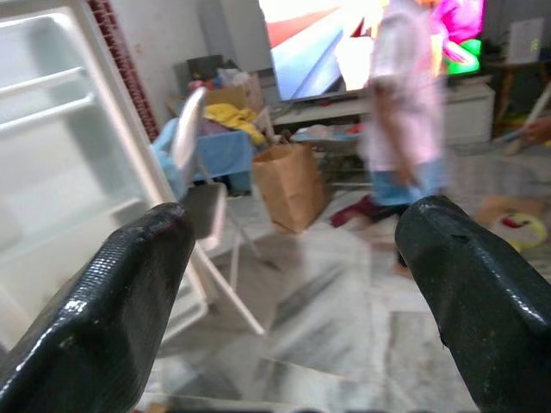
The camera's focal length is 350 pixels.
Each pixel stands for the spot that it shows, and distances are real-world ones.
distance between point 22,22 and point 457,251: 29 inches
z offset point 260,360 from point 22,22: 18 inches
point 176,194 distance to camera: 34 inches
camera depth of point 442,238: 3 inches
